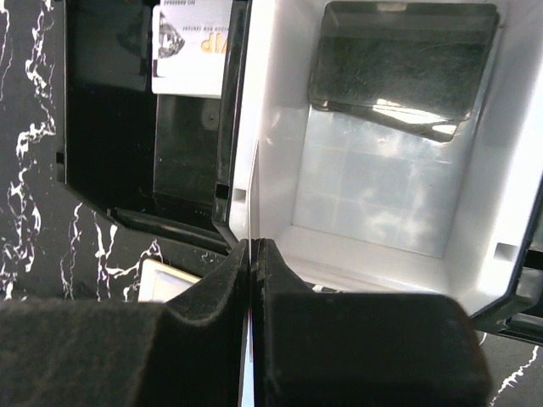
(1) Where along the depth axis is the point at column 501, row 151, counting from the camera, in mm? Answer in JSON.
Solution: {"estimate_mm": 141}
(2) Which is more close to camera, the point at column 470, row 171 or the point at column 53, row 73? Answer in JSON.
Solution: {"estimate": "point at column 470, row 171"}
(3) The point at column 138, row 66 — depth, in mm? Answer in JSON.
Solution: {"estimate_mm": 234}
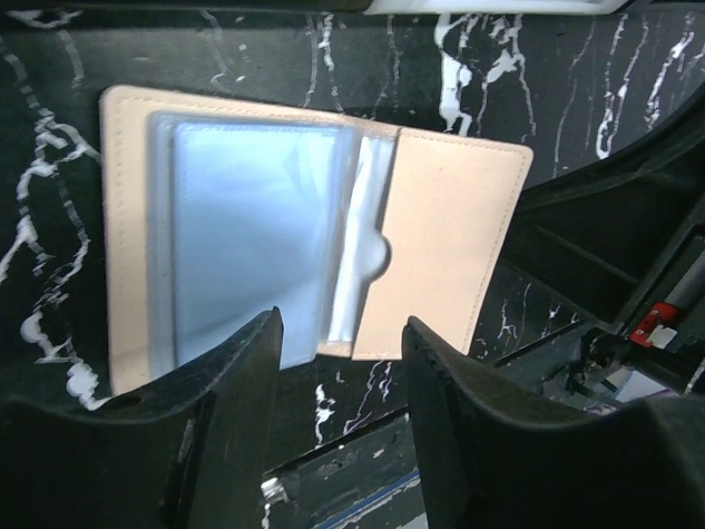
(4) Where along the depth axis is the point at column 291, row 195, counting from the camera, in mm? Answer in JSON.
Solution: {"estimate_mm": 153}
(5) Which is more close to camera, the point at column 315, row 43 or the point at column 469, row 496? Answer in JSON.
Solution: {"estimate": "point at column 469, row 496"}
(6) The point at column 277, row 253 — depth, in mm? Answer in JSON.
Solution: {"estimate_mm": 160}
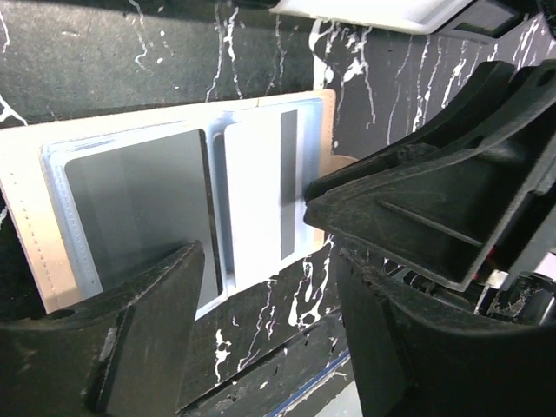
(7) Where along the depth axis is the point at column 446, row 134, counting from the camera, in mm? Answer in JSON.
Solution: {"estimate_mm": 174}
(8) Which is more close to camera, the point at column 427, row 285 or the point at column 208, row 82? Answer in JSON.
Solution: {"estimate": "point at column 208, row 82"}
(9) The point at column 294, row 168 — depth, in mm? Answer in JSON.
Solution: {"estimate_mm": 181}
